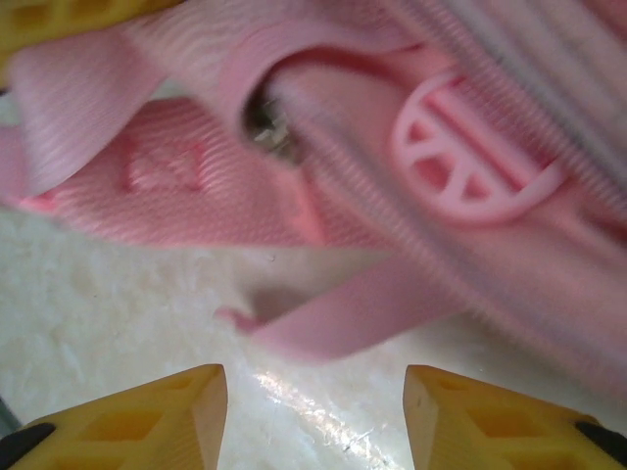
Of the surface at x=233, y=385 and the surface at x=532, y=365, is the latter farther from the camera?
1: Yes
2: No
2
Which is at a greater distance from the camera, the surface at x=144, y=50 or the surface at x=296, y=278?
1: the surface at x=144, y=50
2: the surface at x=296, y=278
2
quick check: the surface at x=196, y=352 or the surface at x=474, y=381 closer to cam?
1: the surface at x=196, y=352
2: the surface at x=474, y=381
2
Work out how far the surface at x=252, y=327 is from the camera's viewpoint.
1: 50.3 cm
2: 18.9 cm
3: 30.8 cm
2
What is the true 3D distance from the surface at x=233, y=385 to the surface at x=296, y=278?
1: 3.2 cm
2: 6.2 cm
2
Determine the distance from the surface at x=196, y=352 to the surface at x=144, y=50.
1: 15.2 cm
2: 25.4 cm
1
